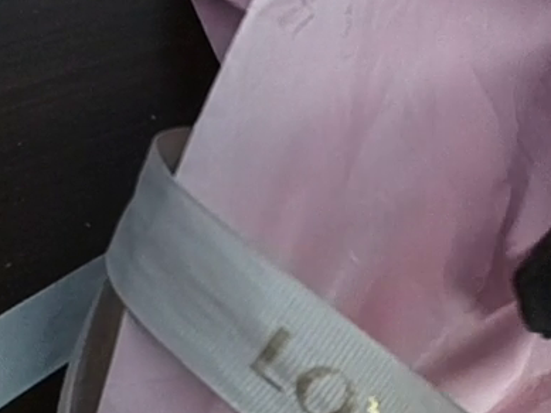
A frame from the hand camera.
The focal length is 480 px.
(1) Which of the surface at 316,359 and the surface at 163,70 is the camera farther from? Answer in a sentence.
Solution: The surface at 163,70 is the more distant one.
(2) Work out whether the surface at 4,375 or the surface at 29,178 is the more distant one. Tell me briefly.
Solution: The surface at 29,178, I'd say.
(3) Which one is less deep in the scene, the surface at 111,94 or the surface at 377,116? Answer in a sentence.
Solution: It's the surface at 377,116.
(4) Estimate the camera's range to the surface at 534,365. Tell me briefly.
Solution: About 4.0 inches.
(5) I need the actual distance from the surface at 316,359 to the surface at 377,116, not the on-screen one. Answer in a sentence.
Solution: That's roughly 2.6 inches.
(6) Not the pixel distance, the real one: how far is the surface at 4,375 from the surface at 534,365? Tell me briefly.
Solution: Best guess: 5.5 inches.
